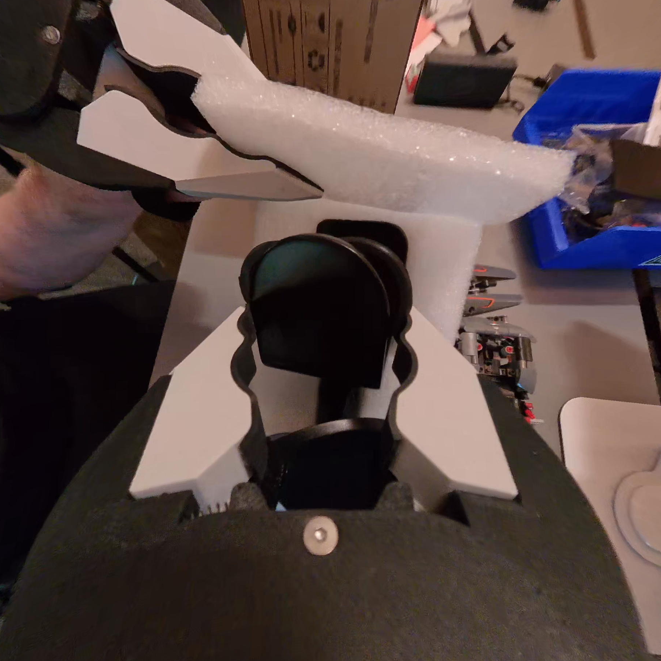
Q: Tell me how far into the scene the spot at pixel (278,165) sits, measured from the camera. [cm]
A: 12.7 cm, roughly.
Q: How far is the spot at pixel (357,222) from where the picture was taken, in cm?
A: The camera is 15.2 cm from the spot at pixel (357,222).
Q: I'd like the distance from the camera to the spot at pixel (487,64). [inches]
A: Close to 16.4 in.
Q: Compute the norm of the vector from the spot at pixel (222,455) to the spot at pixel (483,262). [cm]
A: It's about 40.9 cm.
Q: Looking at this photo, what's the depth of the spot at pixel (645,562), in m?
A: 0.293 m.
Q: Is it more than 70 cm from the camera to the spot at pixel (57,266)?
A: No.
